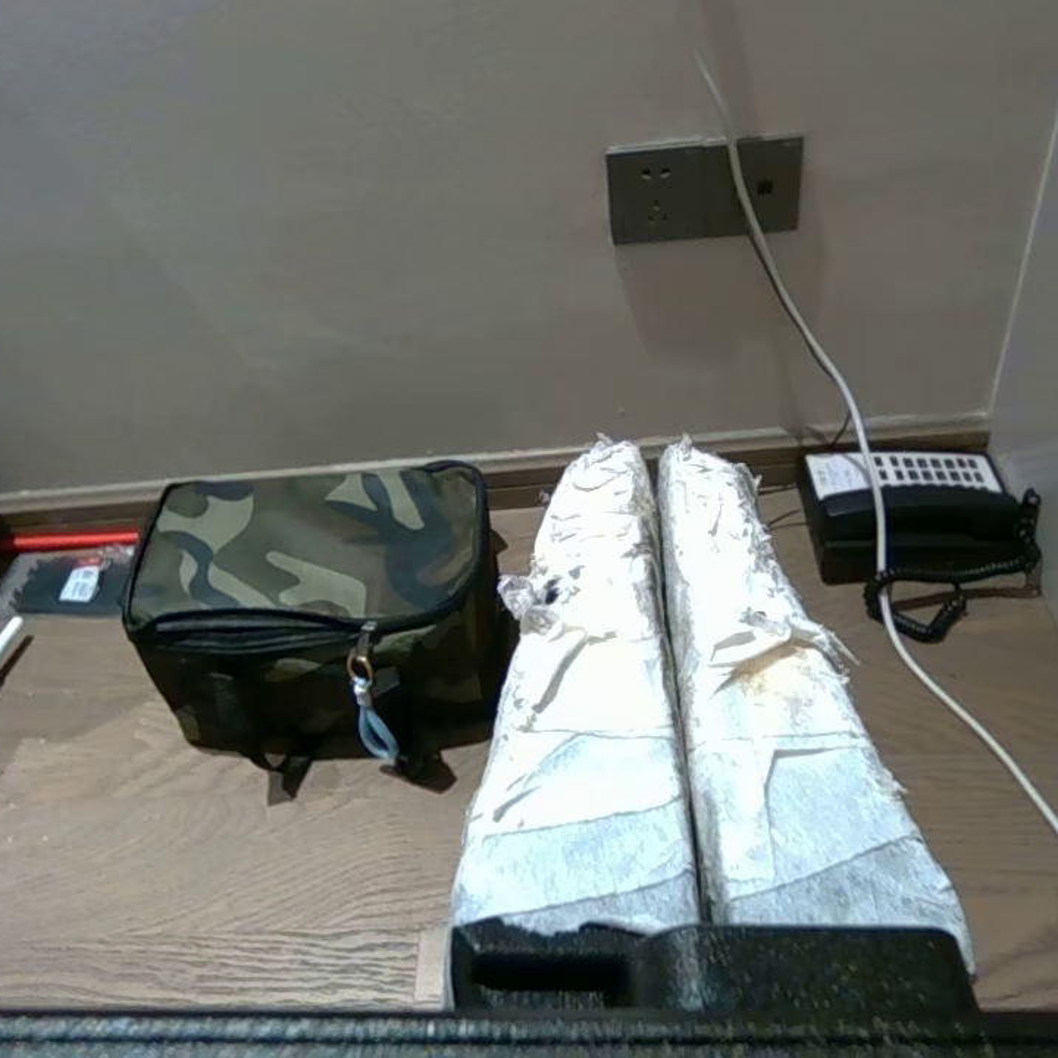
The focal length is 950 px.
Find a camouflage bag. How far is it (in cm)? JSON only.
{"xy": [313, 619], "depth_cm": 79.7}
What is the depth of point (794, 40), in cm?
78.1
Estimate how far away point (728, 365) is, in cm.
100.0
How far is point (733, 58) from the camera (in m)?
0.789
